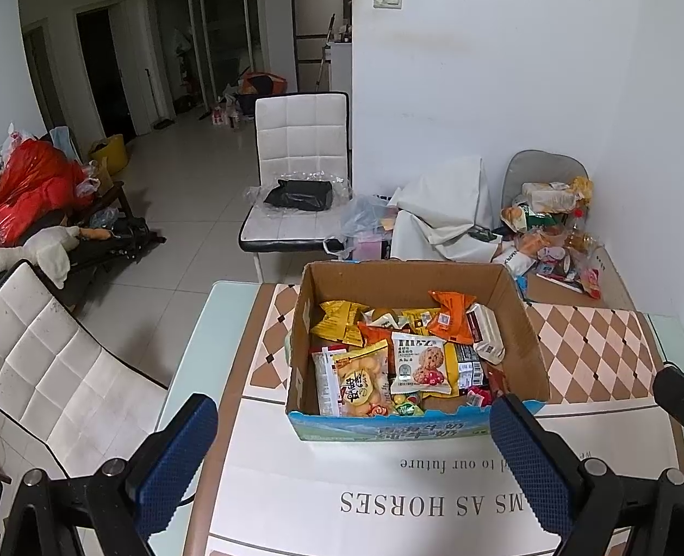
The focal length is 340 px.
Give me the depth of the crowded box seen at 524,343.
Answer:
Roughly 1.4 ft
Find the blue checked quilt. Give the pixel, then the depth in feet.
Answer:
No blue checked quilt in this image
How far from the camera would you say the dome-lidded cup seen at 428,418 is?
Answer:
Not in the image
